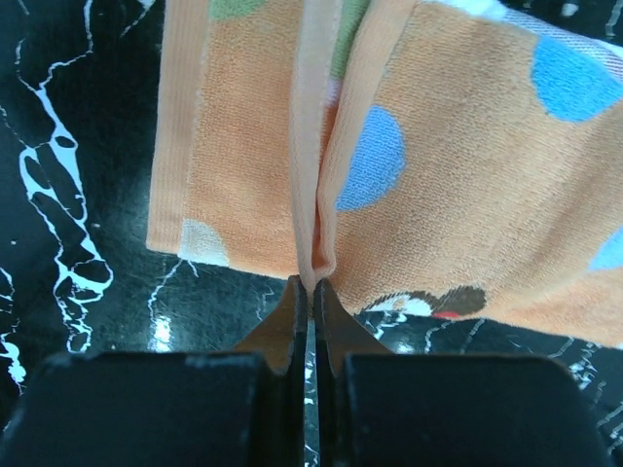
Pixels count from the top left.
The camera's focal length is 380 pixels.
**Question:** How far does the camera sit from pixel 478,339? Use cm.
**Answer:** 21.4 centimetres

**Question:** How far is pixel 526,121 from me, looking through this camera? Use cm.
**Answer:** 15.2 centimetres

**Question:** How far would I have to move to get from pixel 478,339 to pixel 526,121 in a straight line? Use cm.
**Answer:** 12.1 centimetres

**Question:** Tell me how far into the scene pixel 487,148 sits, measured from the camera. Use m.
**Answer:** 0.155 metres

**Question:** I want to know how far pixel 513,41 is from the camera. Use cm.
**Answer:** 14.0 centimetres

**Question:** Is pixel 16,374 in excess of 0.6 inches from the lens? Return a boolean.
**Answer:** true

